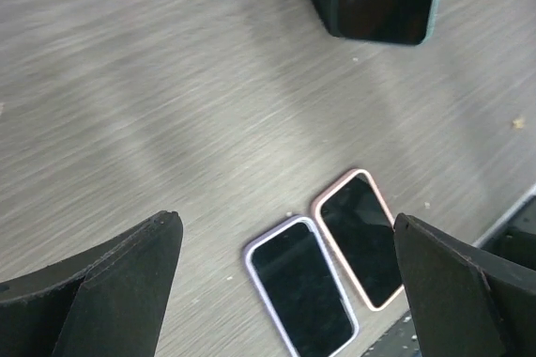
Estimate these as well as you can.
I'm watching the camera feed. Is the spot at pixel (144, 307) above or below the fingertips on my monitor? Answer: The spot at pixel (144, 307) appears below the fingertips in the image.
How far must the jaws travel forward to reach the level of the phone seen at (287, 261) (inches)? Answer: The phone seen at (287, 261) lies ahead of the gripper tips, along the gripper axis, by 3.0 in.
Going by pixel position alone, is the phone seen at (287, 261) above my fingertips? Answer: No.
